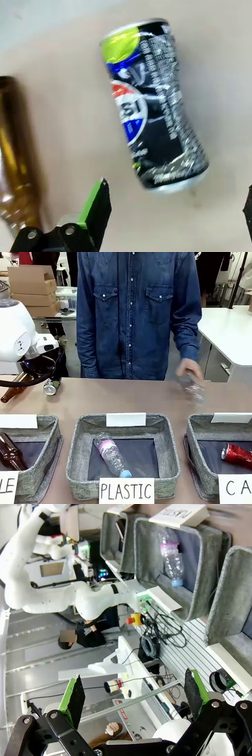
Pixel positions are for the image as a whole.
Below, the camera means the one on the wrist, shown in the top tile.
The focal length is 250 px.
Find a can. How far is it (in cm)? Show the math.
Location: (152, 104)
Edge pixels: (131, 24), (177, 190)
Apparent size = sqrt((177 - 131)^2 + (190 - 24)^2) = 172 px
Real size: about 10.9 cm
Distance = focal length * real size / apparent size = 250 * 10.9 / 172 = 15.8 cm
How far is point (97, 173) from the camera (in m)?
0.212
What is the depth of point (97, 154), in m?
0.209
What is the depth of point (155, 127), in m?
0.157
